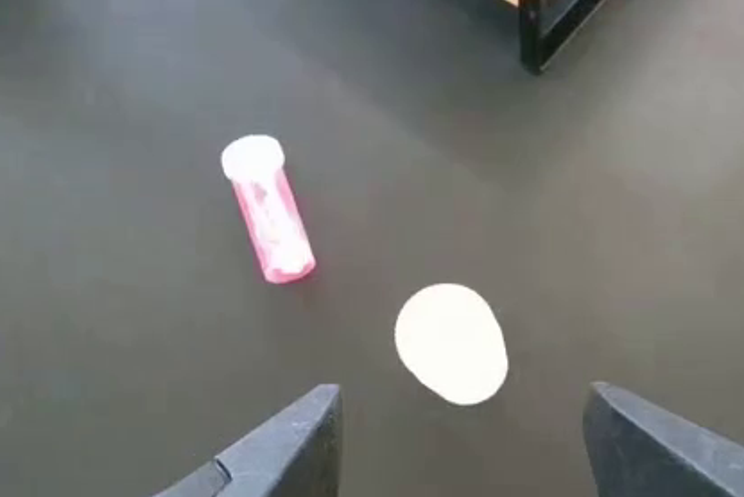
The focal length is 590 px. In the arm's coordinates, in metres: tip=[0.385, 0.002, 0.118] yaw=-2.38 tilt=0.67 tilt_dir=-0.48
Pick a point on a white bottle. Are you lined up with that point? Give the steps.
White bottle: pixel (452, 343)
Going straight down, the gripper lands at: (531, 450)
Error right in the picture ≈ -0.018 m
Error up in the picture ≈ 0.030 m
Picture right, in the arm's axes = (cos(yaw), sin(yaw)) = (cos(-2.38), sin(-2.38)) = (-0.724, -0.690)
Picture up, in the arm's axes = (-sin(yaw), cos(yaw)) = (0.690, -0.724)
Move = error right × picture right + error up × picture up = -0.018 × (-0.724, -0.690) + 0.030 × (0.690, -0.724) = (0.034, -0.009) m
New position = tip + move = (0.385, 0.002) + (0.034, -0.009) = (0.419, -0.007) m
Length of the move = √(0.034² + (-0.009)²) = 0.035 m
Lined up (within 0.02 m)? 0.035 ≥ 0.02, so no
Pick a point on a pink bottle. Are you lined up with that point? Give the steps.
Pink bottle: pixel (268, 210)
Going straight down, the gripper lands at: (531, 450)
Error right in the picture ≈ -0.107 m
Error up in the picture ≈ 0.102 m
Picture right, in the arm's axes = (cos(yaw), sin(yaw)) = (cos(-2.38), sin(-2.38)) = (-0.724, -0.690)
Picture up, in the arm's axes = (-sin(yaw), cos(yaw)) = (0.690, -0.724)
Move = error right × picture right + error up × picture up = -0.107 × (-0.724, -0.690) + 0.102 × (0.690, -0.724) = (0.148, 0.000) m
New position = tip + move = (0.385, 0.002) + (0.148, 0.000) = (0.533, 0.002) m
Length of the move = √(0.148² + 0.000²) = 0.148 m
Lined up (within 0.02 m)? 0.148 ≥ 0.02, so no
